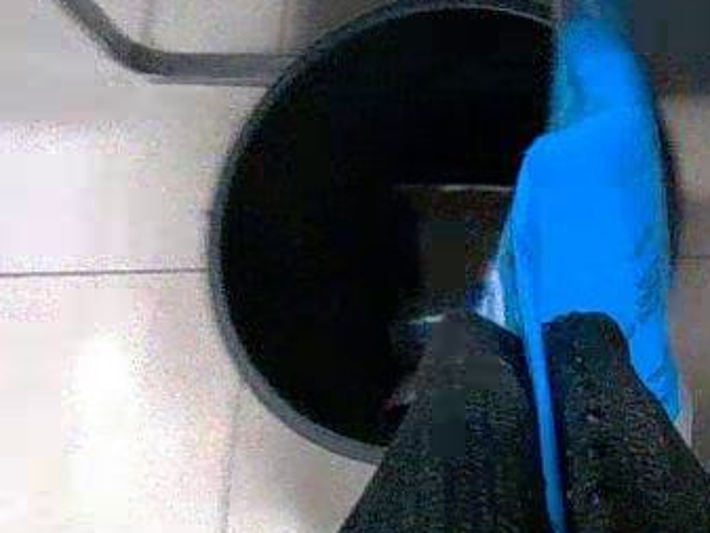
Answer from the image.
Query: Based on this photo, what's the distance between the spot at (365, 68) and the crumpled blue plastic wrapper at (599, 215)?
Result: 40.5 centimeters
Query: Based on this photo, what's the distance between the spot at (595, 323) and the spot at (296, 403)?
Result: 37.0 centimeters
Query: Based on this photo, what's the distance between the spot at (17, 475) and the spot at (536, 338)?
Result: 81.9 centimeters
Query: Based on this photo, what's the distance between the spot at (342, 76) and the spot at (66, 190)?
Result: 46.2 centimeters
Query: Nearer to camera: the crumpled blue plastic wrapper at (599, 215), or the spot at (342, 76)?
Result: the crumpled blue plastic wrapper at (599, 215)
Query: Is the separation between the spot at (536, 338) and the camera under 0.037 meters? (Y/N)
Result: N
